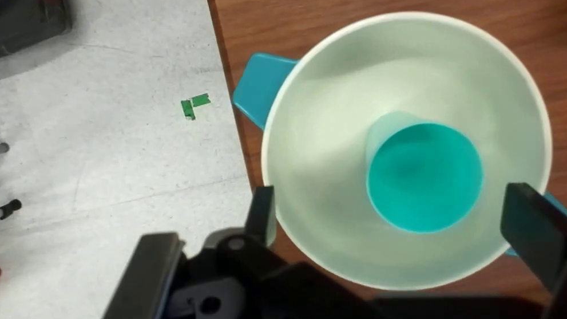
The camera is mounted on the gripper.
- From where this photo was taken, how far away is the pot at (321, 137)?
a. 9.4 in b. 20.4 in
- a
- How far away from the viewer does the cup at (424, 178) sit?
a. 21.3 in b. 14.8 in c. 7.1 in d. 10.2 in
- c
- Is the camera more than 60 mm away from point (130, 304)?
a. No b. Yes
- b
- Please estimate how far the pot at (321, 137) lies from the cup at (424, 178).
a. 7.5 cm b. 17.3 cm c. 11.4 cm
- a
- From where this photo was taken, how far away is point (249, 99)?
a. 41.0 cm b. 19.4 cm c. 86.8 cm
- b
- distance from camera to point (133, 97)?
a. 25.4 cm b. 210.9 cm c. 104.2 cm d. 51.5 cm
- c
